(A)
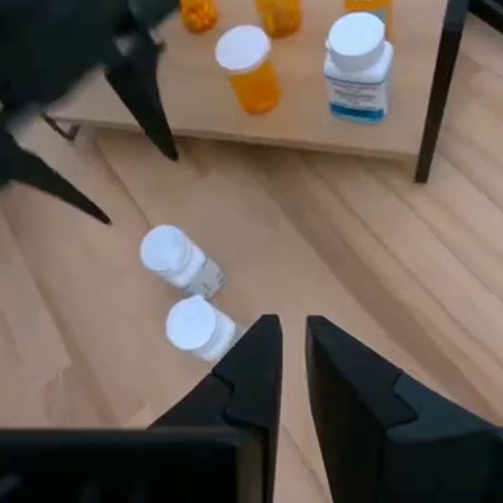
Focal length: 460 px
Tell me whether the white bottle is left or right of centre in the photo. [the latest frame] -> right
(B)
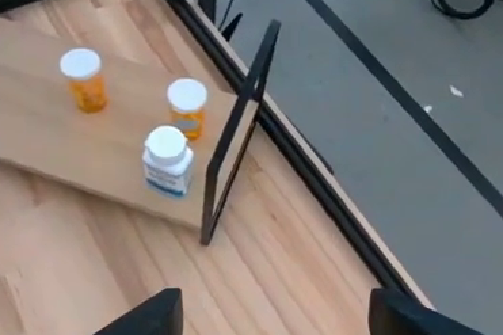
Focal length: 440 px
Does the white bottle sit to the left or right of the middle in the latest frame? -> left
